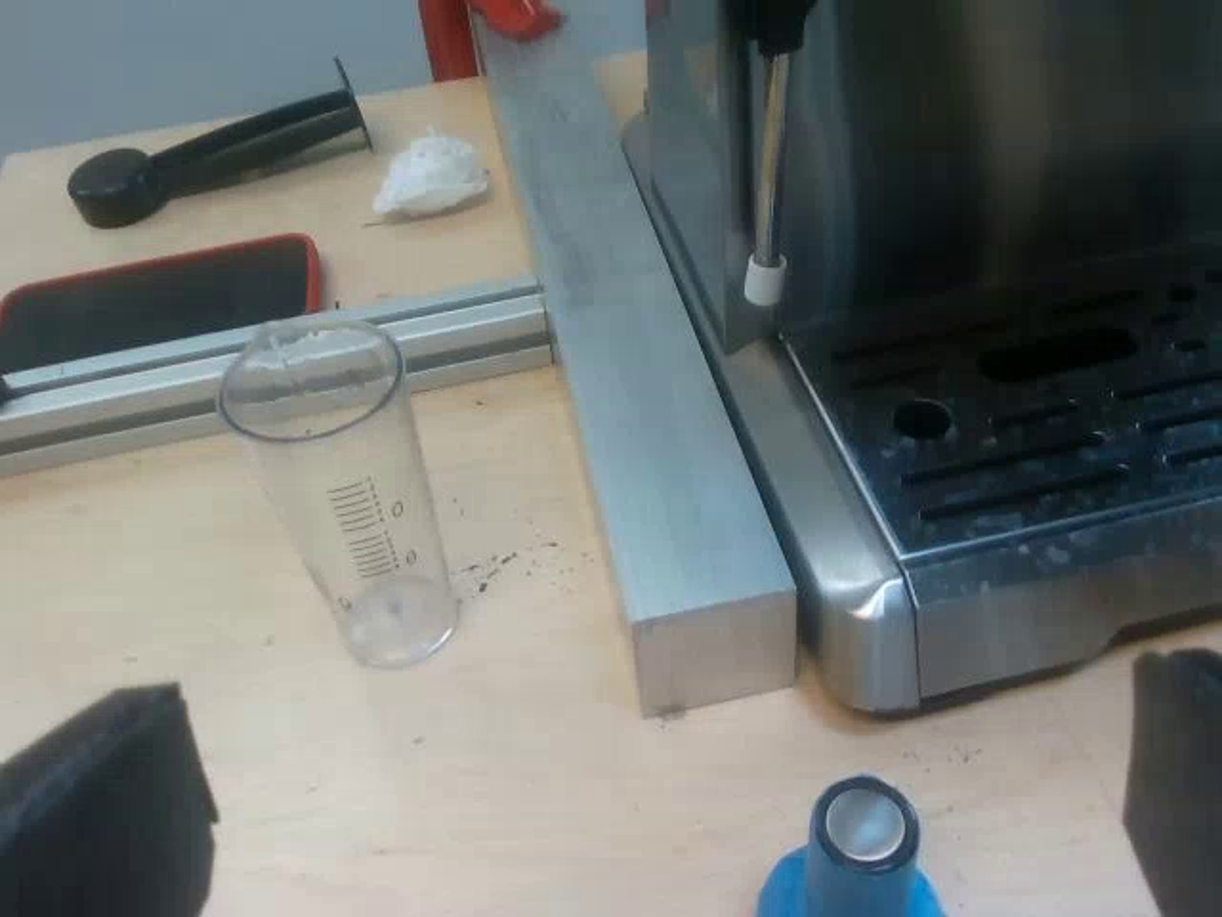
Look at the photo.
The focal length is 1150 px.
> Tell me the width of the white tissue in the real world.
0.03 m
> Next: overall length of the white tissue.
0.06 m
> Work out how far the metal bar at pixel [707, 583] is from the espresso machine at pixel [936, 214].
0.15 m
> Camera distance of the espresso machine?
0.40 m
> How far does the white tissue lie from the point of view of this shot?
0.58 m
